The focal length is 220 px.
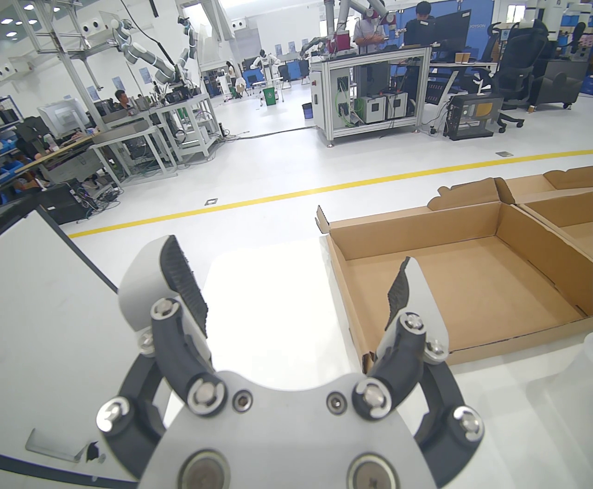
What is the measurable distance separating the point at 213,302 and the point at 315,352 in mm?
199

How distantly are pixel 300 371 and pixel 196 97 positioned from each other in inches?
159.18

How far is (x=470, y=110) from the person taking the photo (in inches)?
89.33

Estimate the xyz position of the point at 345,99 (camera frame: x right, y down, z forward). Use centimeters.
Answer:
(69.1, -181.3, 265.0)

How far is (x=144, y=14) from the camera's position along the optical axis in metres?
4.390

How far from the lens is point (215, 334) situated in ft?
1.114

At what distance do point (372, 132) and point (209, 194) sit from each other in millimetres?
2347

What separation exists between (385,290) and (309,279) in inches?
4.89

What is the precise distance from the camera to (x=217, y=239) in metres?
1.774

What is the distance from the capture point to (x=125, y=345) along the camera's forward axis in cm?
49.4

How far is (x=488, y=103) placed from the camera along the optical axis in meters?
2.229

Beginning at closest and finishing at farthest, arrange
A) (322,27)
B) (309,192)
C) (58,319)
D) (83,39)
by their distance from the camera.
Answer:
(58,319) < (309,192) < (83,39) < (322,27)

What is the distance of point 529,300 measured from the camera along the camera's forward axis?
0.286 metres

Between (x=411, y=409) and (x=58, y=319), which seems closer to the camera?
(x=411, y=409)

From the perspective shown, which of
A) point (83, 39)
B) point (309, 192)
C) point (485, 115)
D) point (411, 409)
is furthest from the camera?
point (83, 39)

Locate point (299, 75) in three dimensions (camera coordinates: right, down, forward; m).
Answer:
(0.351, -5.695, 7.119)

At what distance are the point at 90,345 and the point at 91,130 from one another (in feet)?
13.551

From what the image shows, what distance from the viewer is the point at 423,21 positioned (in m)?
2.393

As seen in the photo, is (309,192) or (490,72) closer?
(309,192)

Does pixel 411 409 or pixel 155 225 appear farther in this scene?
pixel 155 225

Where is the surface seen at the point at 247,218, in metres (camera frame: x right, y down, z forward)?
(-0.363, -0.253, 1.919)

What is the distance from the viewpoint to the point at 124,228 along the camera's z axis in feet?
7.053

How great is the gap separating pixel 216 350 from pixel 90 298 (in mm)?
327
